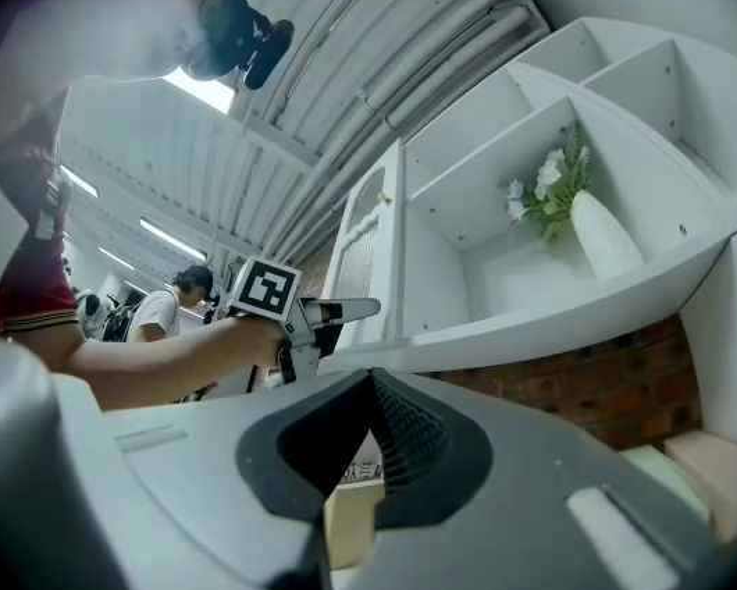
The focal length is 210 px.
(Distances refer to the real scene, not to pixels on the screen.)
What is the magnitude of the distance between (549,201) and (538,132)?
0.426 feet

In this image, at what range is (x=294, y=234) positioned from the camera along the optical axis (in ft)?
6.430

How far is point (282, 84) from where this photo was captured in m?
1.013

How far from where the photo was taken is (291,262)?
2.502m

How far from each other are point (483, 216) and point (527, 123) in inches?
9.00

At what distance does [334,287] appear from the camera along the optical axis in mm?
574

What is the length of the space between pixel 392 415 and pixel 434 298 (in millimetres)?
332

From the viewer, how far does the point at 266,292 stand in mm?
222

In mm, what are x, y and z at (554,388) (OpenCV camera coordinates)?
(366, 199, 324)

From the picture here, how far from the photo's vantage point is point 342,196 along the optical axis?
5.002ft

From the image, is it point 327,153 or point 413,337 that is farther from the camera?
point 327,153

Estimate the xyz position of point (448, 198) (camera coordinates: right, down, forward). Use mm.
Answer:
(176, -209, 411)

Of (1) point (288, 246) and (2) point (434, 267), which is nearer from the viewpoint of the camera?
(2) point (434, 267)

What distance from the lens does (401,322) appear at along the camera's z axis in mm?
322

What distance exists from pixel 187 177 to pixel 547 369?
10.723ft

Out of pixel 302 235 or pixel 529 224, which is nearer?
pixel 529 224

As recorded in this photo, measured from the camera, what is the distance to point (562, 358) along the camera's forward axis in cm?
32.7
